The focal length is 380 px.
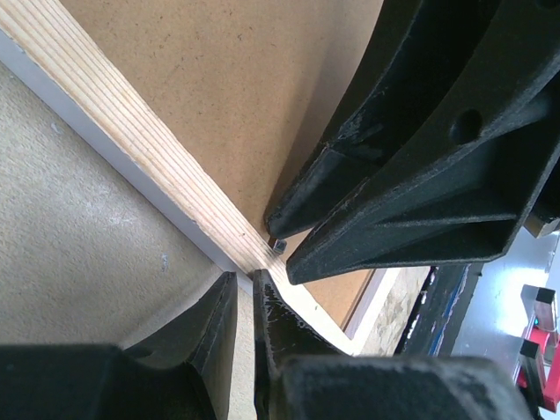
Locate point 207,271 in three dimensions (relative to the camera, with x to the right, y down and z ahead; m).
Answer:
(-0.030, 0.025, 0.155)

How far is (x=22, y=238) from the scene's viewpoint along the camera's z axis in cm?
10.4

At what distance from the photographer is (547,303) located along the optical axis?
735 millimetres

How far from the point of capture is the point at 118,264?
4.98 inches

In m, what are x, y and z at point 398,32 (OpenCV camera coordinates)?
(0.037, -0.056, 0.121)

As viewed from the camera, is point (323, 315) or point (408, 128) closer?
point (408, 128)

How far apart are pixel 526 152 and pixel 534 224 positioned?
0.036 meters

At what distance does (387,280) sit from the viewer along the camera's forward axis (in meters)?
0.235

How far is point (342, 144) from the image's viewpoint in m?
0.140

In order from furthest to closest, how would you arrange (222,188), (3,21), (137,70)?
(222,188)
(137,70)
(3,21)

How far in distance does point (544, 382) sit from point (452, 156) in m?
0.982

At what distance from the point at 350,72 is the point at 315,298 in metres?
0.114

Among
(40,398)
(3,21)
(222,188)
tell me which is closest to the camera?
(40,398)

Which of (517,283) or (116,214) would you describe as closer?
(116,214)

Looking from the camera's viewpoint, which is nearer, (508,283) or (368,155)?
(368,155)

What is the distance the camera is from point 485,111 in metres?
0.095

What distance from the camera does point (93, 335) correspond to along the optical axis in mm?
124

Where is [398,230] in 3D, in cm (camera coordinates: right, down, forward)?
(4.2, 0.7, 13.6)

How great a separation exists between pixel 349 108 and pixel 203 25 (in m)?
0.056

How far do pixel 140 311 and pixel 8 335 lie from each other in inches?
1.62

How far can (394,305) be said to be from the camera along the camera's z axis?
299 mm

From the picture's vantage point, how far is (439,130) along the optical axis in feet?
0.348

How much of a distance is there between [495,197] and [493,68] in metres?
0.051
